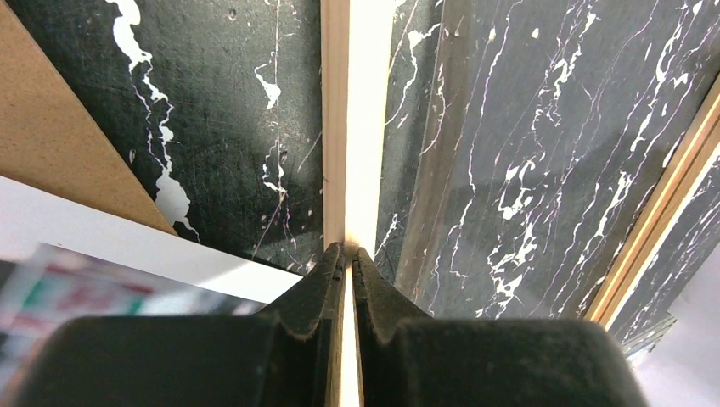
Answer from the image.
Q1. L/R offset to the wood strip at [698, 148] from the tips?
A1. Right by 27.6 centimetres.

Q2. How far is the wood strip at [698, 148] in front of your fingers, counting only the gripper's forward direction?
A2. About 13.8 centimetres.

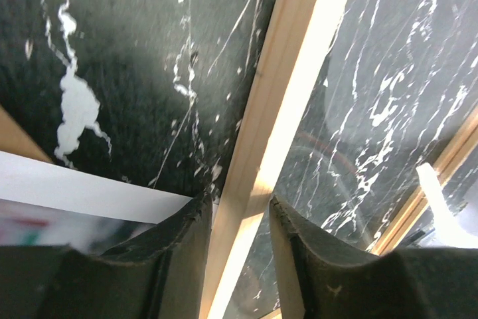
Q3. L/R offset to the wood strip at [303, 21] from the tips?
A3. Right by 2.4 centimetres.

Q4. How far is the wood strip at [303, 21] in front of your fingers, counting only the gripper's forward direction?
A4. About 2.1 centimetres.

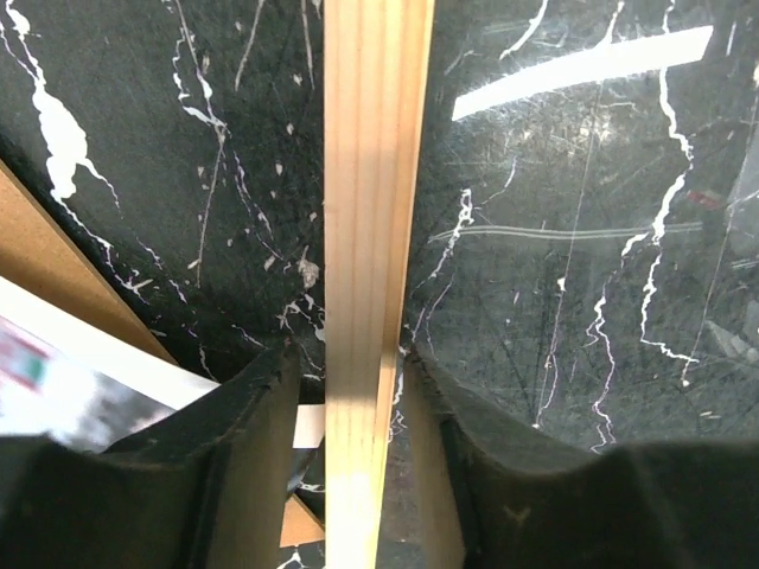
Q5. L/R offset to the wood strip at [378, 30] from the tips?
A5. Right by 0.7 centimetres.

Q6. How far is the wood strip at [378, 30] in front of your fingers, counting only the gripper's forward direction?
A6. About 2.1 centimetres.

